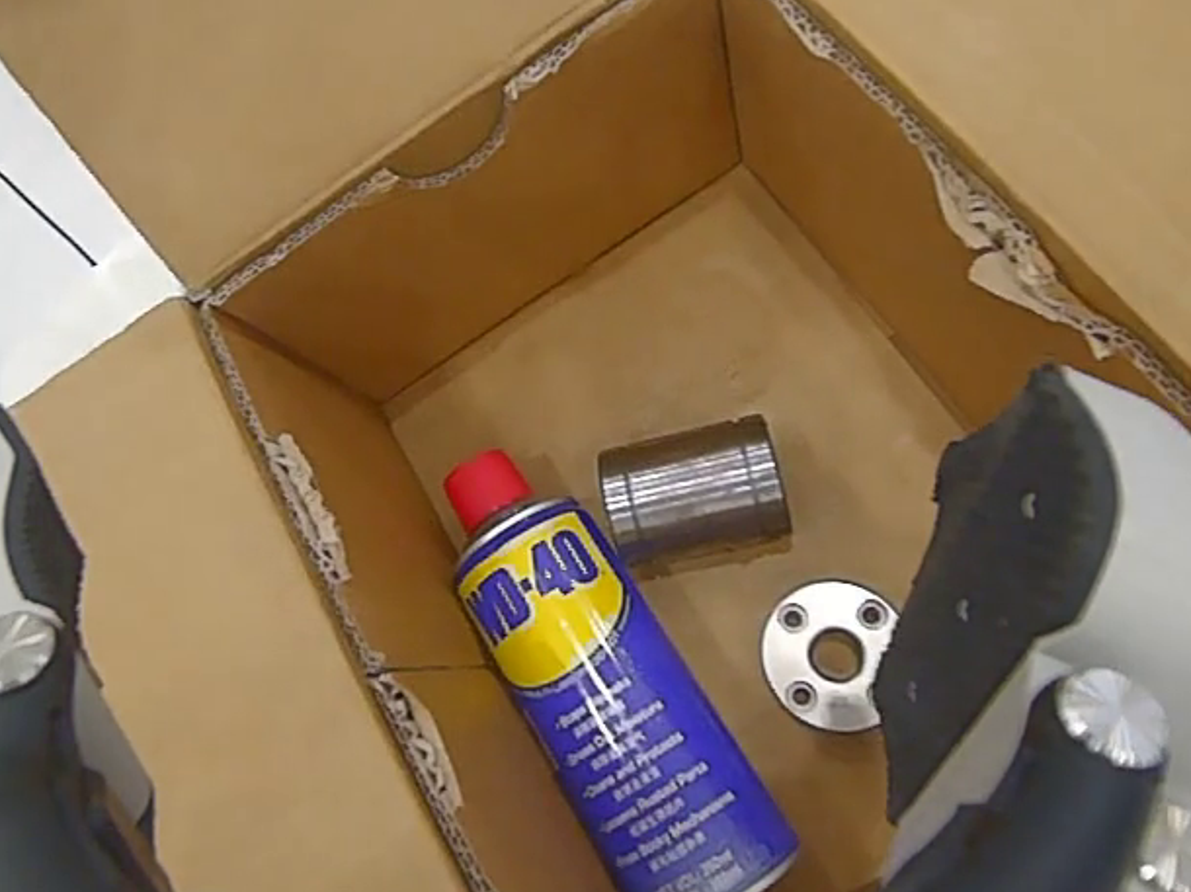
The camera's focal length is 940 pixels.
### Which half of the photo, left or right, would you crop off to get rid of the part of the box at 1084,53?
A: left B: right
B

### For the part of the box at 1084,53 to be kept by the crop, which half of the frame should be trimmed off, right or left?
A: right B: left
B

